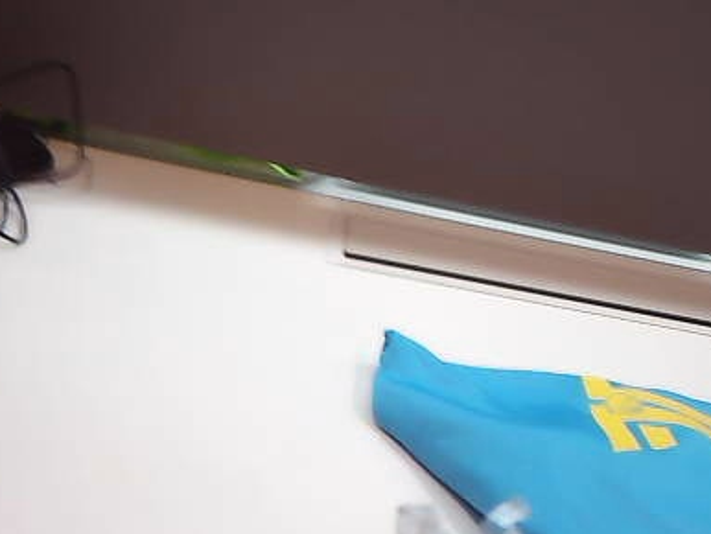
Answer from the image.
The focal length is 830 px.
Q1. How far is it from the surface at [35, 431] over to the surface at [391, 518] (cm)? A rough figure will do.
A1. About 17 cm.

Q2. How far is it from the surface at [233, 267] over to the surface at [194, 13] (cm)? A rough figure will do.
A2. About 23 cm.

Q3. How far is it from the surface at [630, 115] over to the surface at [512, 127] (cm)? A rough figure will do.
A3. About 10 cm.

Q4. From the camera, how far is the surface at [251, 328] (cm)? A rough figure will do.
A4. About 52 cm.

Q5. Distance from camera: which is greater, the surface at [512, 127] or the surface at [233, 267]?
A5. The surface at [512, 127].

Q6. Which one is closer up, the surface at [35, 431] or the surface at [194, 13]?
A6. The surface at [35, 431].

